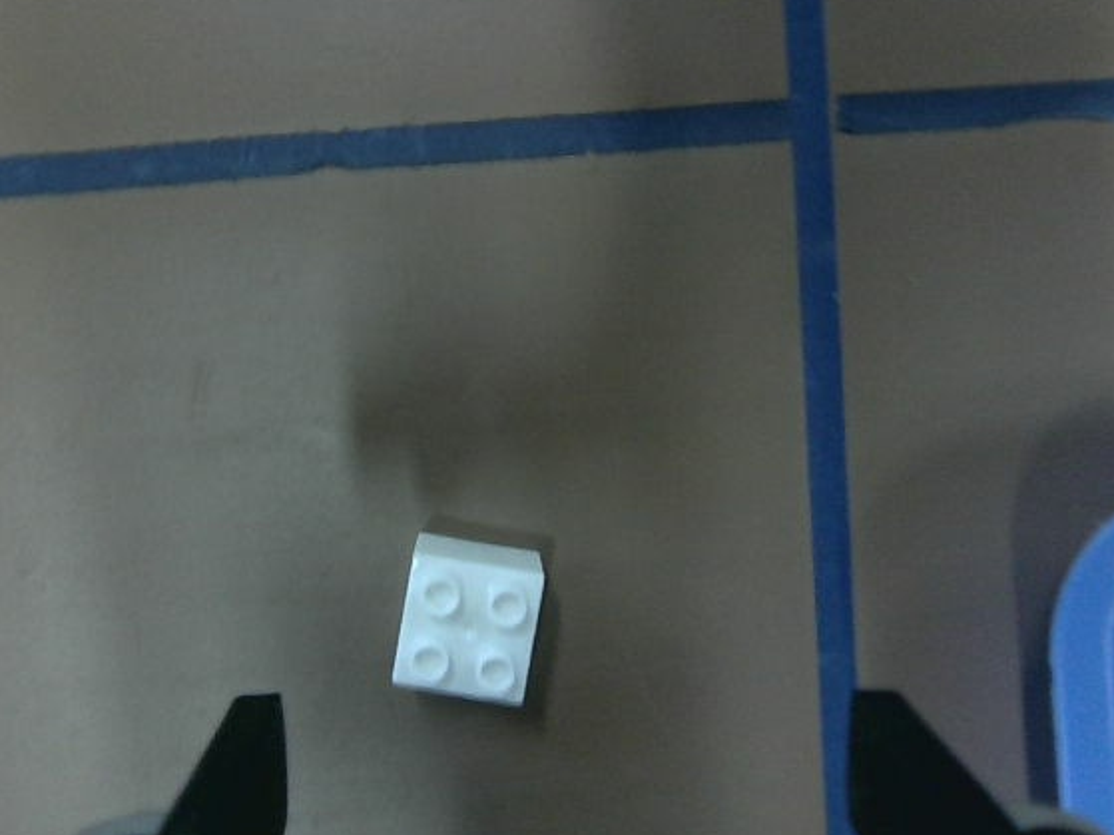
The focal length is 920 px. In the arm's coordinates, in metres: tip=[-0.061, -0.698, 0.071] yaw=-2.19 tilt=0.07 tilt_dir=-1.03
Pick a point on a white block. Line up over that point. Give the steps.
White block: pixel (475, 592)
Spot straight below the gripper: (547, 602)
Offset right in the picture ~ -0.017 m
Offset up in the picture ~ 0.003 m
Picture right, in the arm's axes = (cos(yaw), sin(yaw)) = (cos(-2.19), sin(-2.19)) = (-0.580, -0.814)
Picture up, in the arm's axes = (-sin(yaw), cos(yaw)) = (0.814, -0.580)
Move = offset right * picture right + offset up * picture up = -0.017 * (-0.580, -0.814) + 0.003 * (0.814, -0.580) = (0.012, 0.012) m
New position = tip + move = (-0.061, -0.698) + (0.012, 0.012) = (-0.049, -0.686) m
Length of the move = sqrt(0.012**2 + 0.012**2) = 0.017 m
Lined up to begin with (within 0.02 m)? 0.017 < 0.02, so yes
